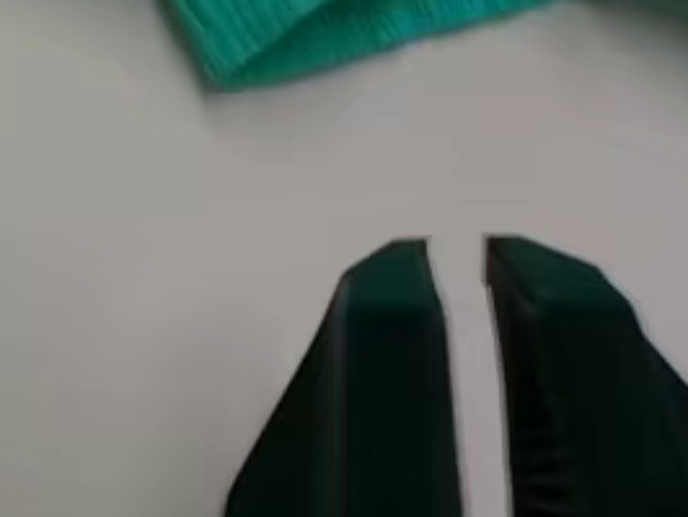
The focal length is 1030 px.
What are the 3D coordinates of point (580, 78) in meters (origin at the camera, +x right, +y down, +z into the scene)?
(0.054, -0.041, 0.229)

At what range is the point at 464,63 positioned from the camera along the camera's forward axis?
0.690 feet

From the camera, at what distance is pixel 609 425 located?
69 mm

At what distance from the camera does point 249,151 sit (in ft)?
0.574

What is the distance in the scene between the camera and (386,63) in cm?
19.8

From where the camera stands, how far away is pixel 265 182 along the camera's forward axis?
0.575ft

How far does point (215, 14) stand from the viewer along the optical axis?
0.542ft

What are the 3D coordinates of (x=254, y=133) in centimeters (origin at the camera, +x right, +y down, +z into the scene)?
(-1.5, -2.2, 17.7)

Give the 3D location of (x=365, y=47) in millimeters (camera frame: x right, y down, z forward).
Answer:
(4, -40, 191)

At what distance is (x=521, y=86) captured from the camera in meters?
0.218

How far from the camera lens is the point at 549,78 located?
0.223 m

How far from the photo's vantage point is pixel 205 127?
0.560 ft
